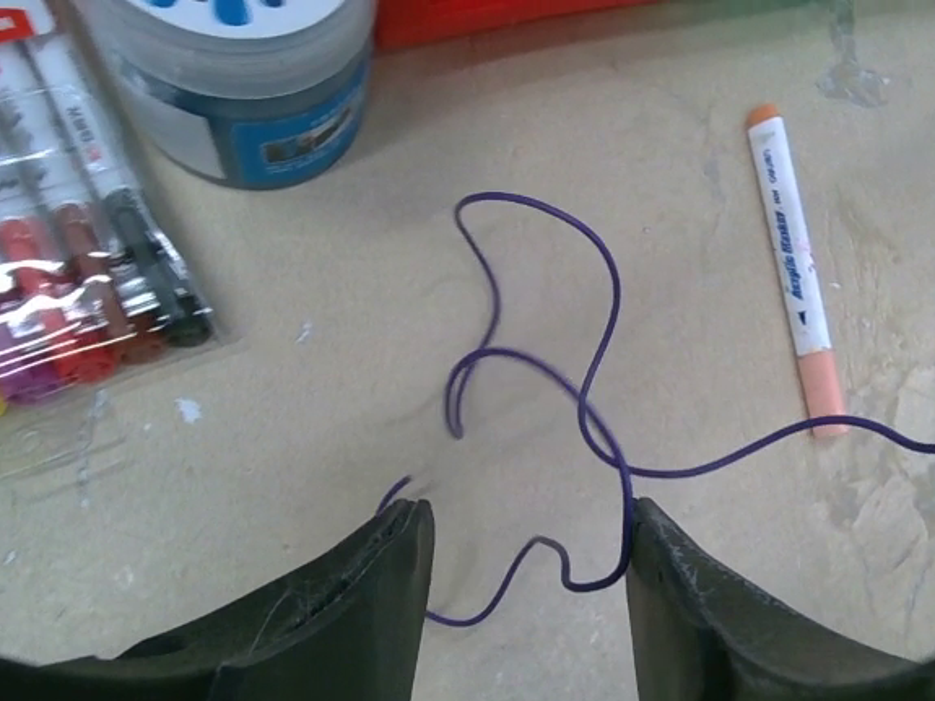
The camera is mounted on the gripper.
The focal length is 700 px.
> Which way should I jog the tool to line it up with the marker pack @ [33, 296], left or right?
Left.
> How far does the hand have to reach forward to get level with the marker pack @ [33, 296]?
4.9 centimeters.
